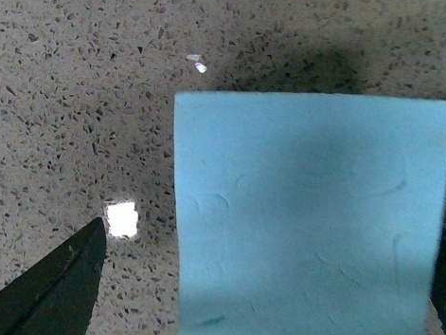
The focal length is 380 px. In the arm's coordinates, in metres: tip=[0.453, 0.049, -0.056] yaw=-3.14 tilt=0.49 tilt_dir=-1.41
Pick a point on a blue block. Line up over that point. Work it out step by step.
Blue block: pixel (311, 224)
Spot straight below the gripper: (251, 228)
Gap right in the image ≈ 0.012 m
Gap up in the image ≈ 0.008 m
Image right, in the arm's axes = (cos(yaw), sin(yaw)) = (cos(-3.14), sin(-3.14)) = (-1.000, -0.002)
Image up, in the arm's axes = (-sin(yaw), cos(yaw)) = (0.002, -1.000)
Move = gap right * image right + gap up * image up = 0.012 * (-1.000, -0.002) + 0.008 * (0.002, -1.000) = (-0.012, -0.008) m
New position = tip + move = (0.453, 0.049) + (-0.012, -0.008) = (0.441, 0.041) m
Length of the move = sqrt((-0.012)^2 + (-0.008)^2) = 0.014 m
Lined up already (within 0.02 m)? 0.014 < 0.02, so yes
